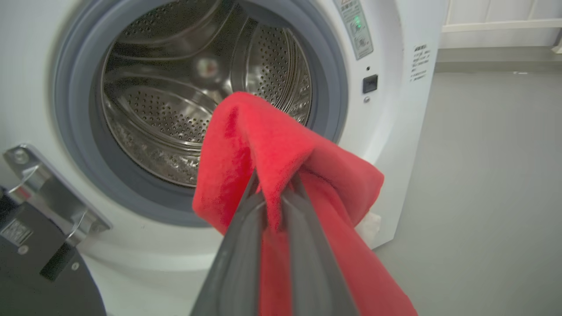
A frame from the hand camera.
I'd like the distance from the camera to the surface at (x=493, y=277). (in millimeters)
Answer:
roughly 468 mm
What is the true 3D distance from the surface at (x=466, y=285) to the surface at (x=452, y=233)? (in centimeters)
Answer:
roughly 13.9 cm
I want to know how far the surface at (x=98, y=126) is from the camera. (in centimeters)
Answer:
roughly 24.5 cm
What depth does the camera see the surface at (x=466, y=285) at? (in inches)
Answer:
roughly 18.5 in
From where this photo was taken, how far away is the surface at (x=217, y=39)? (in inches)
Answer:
roughly 21.6 in
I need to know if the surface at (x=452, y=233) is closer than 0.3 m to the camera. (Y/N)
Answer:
N
